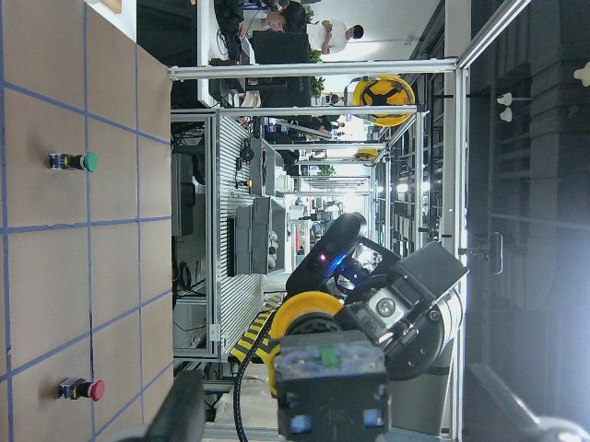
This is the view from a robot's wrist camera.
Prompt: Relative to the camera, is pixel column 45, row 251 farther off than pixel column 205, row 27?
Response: No.

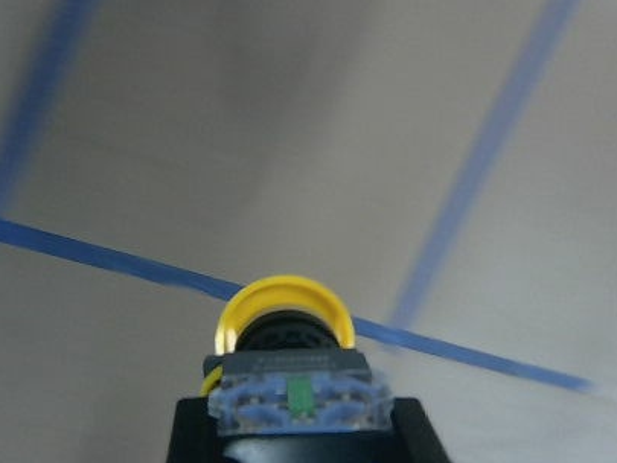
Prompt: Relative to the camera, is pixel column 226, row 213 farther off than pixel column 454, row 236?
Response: No.

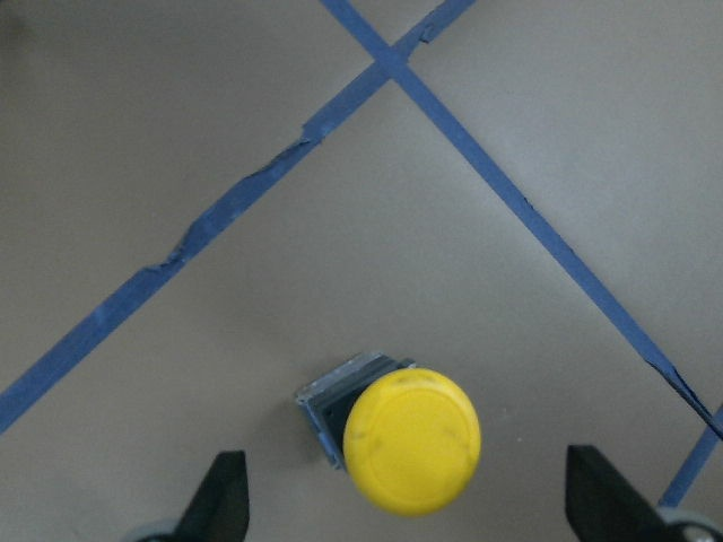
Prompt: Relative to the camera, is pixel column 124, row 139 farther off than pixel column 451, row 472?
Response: Yes.

